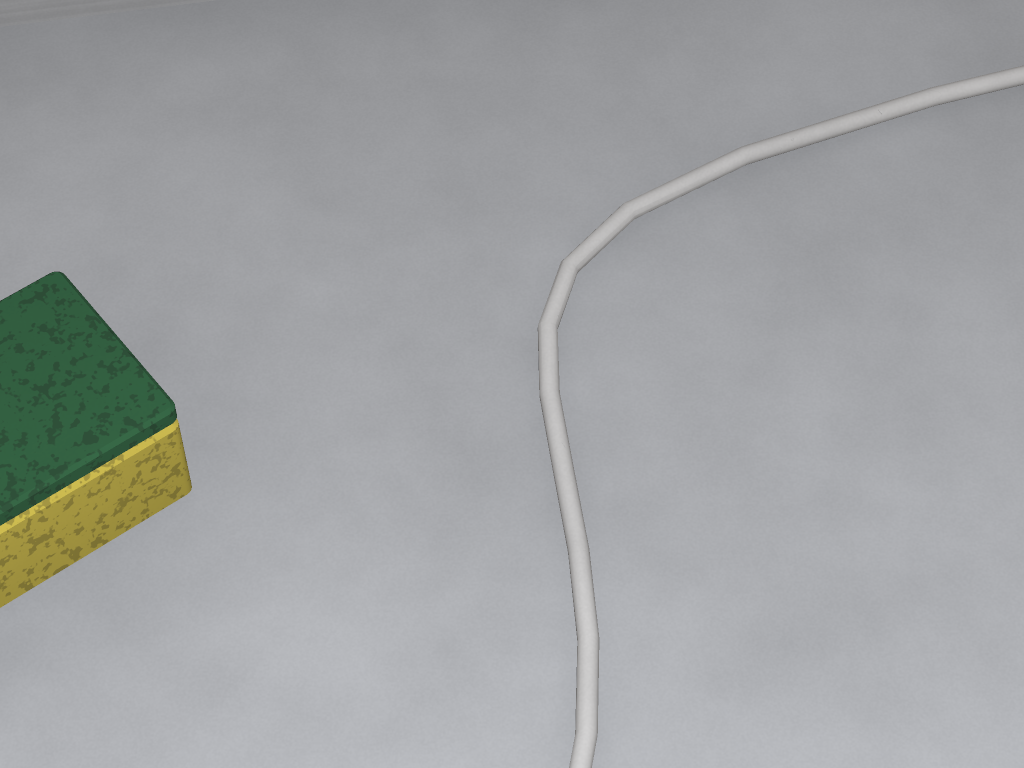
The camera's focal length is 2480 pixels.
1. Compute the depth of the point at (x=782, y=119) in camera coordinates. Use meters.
The point at (x=782, y=119) appears at a camera distance of 0.697 m.
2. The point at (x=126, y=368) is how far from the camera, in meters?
From where the picture was taken, the point at (x=126, y=368) is about 0.601 m away.
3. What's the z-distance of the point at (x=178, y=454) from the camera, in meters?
The range from the camera to the point at (x=178, y=454) is 0.607 m.
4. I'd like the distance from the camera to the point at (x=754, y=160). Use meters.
Seen from the camera, the point at (x=754, y=160) lies at a depth of 0.685 m.
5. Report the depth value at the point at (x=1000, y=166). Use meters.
In camera coordinates, the point at (x=1000, y=166) has a depth of 0.685 m.
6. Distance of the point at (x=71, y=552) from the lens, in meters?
The point at (x=71, y=552) sits 0.606 m from the camera.
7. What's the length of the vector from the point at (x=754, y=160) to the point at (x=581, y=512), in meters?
The vector from the point at (x=754, y=160) to the point at (x=581, y=512) has a length of 0.127 m.
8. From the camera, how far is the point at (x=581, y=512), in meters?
The distance from the camera to the point at (x=581, y=512) is 0.614 m.
